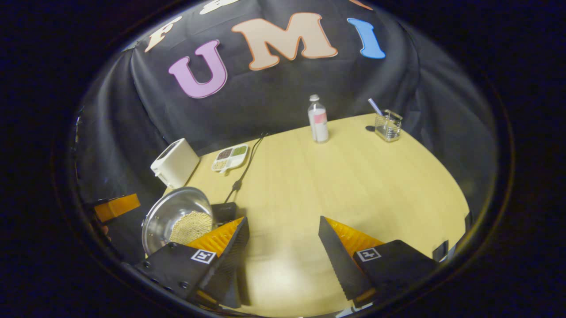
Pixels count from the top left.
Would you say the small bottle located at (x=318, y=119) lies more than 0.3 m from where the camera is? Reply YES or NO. YES
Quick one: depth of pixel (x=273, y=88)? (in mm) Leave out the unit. 524
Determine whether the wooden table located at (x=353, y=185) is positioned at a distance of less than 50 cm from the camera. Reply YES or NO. YES
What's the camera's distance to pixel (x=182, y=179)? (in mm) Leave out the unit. 526
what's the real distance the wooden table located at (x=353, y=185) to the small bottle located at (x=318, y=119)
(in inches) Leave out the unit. 10.8
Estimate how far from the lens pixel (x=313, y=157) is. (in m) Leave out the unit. 0.472
